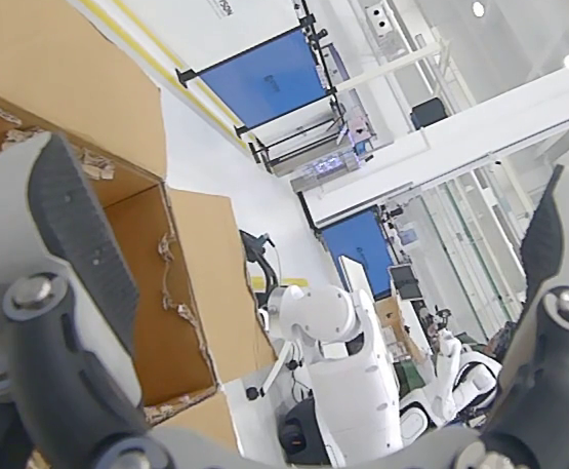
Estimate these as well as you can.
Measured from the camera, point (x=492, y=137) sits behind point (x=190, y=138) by 225 cm.
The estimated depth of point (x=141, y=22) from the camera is 298 cm.
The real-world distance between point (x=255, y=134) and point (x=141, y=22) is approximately 215 cm.
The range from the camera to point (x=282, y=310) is 73 cm.
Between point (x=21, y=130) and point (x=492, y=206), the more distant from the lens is point (x=492, y=206).
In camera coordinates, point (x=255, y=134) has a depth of 501 cm.
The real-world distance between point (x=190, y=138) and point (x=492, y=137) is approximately 402 cm.
